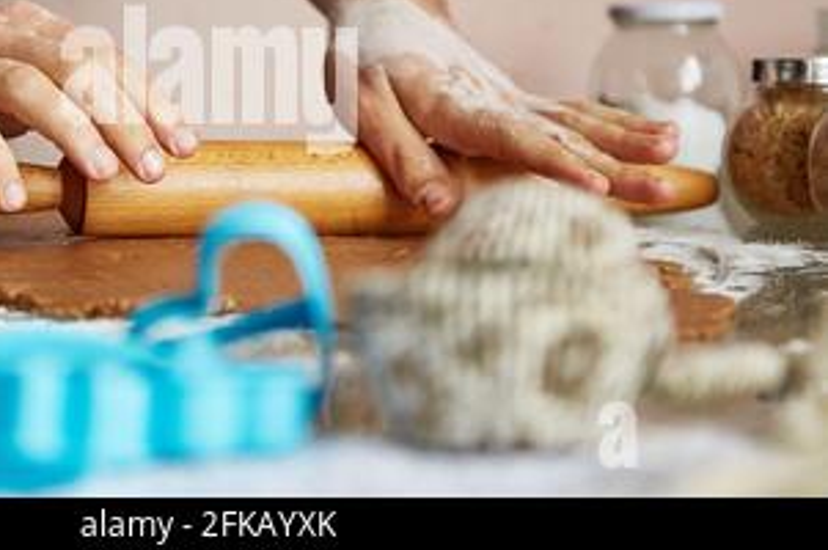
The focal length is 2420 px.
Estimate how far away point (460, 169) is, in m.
1.12
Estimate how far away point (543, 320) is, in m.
0.71
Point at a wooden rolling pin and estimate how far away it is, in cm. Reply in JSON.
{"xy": [221, 185], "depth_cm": 108.6}
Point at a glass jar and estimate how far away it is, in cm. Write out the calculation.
Location: (672, 72)
Endpoints: (625, 4), (719, 169)
Span in pixels = √((719 − 625)² + (169 − 4)²) = 190 px
Physical span ≈ 10.8 cm
Distance = focal length × physical span / span in pixels = 2420 × 10.8 / 190 = 137.6 cm
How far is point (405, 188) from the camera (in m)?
1.10
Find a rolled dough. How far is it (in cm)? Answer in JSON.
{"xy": [108, 270], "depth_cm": 98.6}
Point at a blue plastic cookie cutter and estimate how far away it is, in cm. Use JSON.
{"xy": [103, 383], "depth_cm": 70.7}
